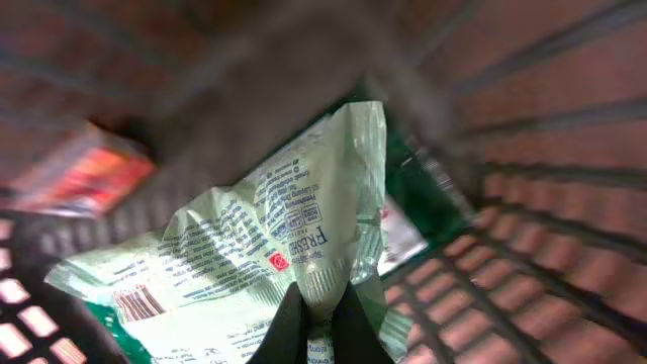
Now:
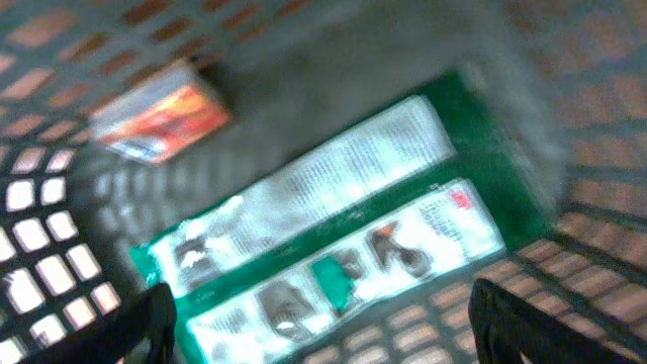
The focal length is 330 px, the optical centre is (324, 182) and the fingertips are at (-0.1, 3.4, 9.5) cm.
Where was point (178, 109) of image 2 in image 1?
[96, 169]
